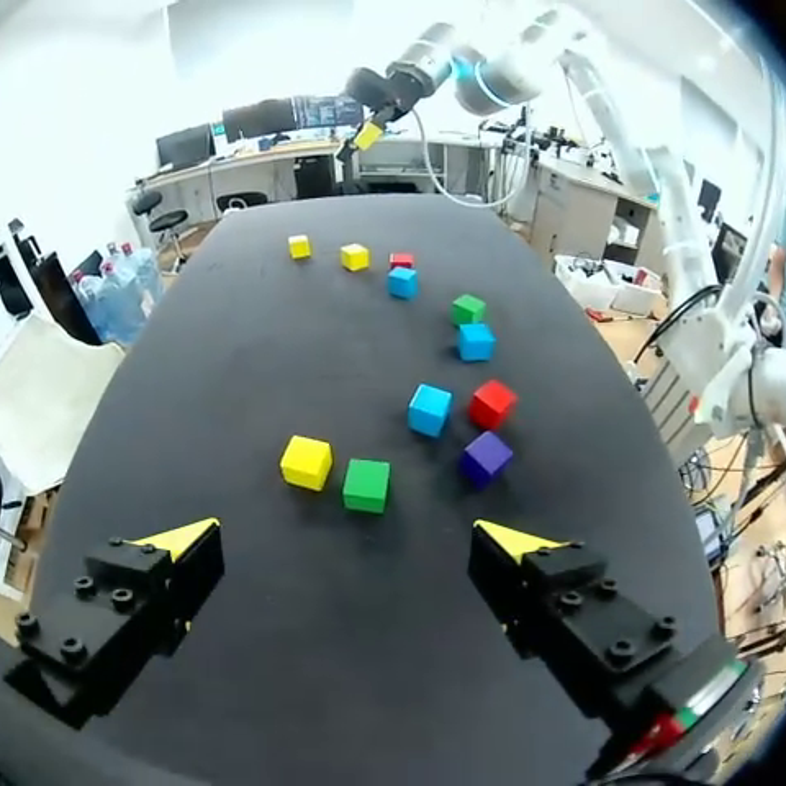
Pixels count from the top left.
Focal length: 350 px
The yellow cube at [305, 462] lies at roughly 261 millimeters from the camera.
The straight-line distance between the yellow cube at [305, 462] and the red cube at [495, 400] is 173 millimeters.
Measured across, the green cube at [367, 475] comes to 31 millimeters.
